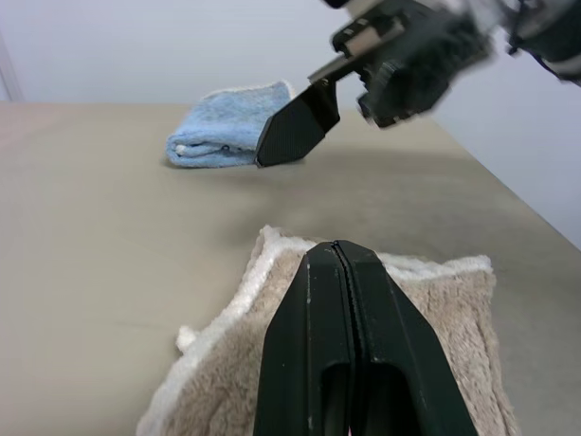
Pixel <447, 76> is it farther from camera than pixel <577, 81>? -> No.
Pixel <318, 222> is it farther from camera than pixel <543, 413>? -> Yes.
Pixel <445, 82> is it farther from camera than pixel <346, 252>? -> Yes.
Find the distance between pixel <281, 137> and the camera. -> 22.1 centimetres.
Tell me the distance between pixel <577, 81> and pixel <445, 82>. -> 15.3 centimetres.
